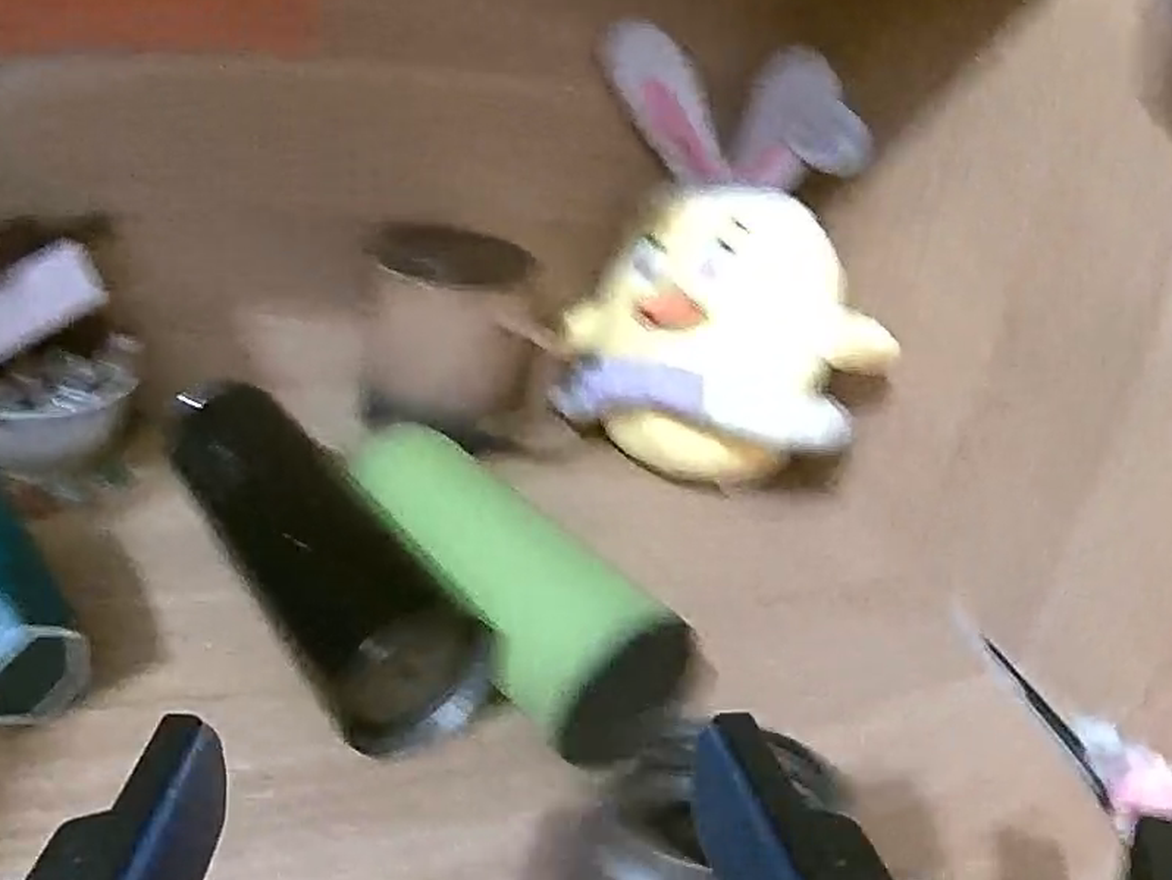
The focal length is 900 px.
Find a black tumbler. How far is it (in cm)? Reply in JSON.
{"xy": [384, 642], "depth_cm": 29.3}
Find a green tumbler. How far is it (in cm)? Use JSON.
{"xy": [595, 663], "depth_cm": 29.4}
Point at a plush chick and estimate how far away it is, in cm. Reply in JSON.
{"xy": [726, 297], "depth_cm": 47.4}
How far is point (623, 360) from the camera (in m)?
0.490
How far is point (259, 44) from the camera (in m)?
0.440
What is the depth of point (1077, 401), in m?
0.377
